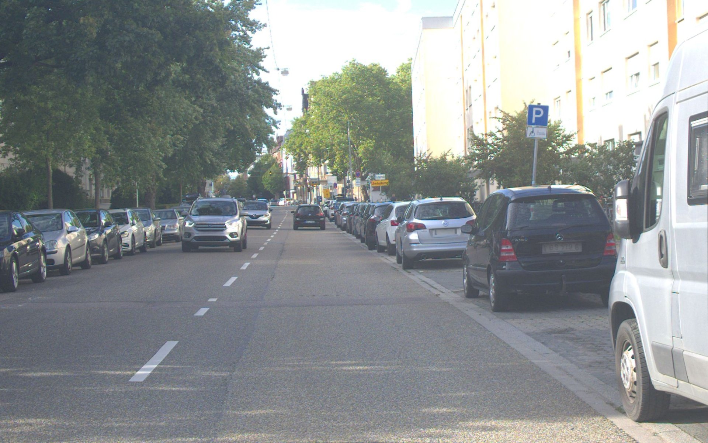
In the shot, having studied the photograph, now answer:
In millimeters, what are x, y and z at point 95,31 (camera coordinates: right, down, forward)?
(-7055, -5080, 34805)

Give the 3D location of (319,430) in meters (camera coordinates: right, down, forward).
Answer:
(-0.21, 1.40, 8.33)

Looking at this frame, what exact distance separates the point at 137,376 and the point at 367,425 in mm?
3076

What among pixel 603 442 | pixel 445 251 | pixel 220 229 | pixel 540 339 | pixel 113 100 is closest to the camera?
pixel 603 442

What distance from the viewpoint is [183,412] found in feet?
30.0

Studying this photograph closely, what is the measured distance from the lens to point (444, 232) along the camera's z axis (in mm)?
25991

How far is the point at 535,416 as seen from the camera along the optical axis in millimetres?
8791

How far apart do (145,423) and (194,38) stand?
95.4ft

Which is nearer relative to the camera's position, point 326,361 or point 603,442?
point 603,442

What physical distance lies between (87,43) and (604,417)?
92.8 feet

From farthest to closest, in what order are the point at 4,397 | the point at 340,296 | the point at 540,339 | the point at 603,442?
the point at 340,296
the point at 540,339
the point at 4,397
the point at 603,442

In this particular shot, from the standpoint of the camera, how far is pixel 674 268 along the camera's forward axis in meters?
6.97

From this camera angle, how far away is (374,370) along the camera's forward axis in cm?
1125

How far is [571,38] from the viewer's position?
6239cm

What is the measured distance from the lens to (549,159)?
50.8 meters

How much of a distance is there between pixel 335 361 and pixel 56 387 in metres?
2.70

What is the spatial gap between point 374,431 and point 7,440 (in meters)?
2.35

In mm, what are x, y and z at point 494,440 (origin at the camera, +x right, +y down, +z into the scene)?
(900, 1394, 7953)

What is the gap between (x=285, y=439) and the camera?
8.08 meters

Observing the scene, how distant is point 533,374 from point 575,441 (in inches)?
112

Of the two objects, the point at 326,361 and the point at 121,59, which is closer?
the point at 326,361

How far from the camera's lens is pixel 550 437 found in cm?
802

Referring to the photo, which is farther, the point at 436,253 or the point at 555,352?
the point at 436,253
